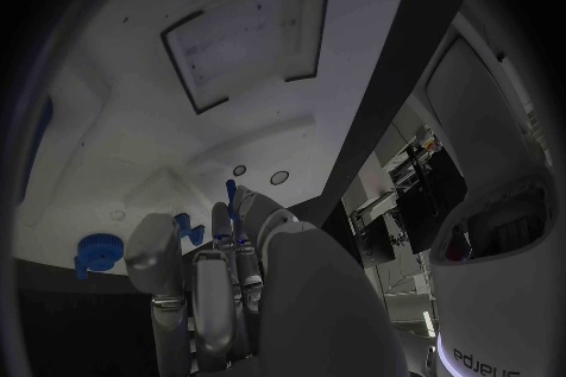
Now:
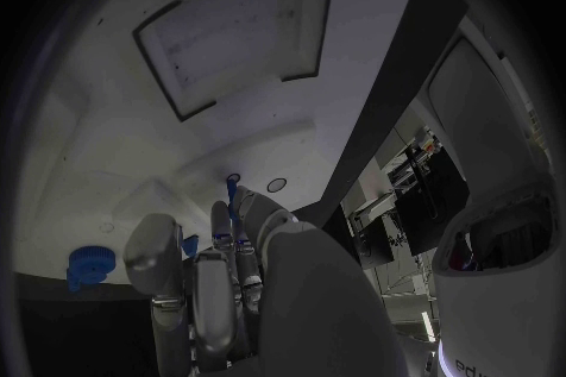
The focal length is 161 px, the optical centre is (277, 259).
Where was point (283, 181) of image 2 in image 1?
[286, 174]
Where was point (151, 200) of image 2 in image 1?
[162, 188]
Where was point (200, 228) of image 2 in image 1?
[206, 219]
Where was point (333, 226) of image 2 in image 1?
[334, 224]
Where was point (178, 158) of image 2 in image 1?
[190, 149]
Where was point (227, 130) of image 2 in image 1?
[236, 124]
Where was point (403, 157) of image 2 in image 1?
[404, 156]
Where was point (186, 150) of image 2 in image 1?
[197, 142]
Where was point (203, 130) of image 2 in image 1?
[214, 123]
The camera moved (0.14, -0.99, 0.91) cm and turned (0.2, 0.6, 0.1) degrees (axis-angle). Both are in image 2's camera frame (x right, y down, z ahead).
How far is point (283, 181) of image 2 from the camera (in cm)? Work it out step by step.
In image 1: (286, 174)
Lens distortion: too large to triangulate
Depth ≈ 16.2 cm
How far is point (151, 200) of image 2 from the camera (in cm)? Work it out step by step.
In image 1: (162, 188)
Lens distortion: too large to triangulate
Depth ≈ 10.1 cm
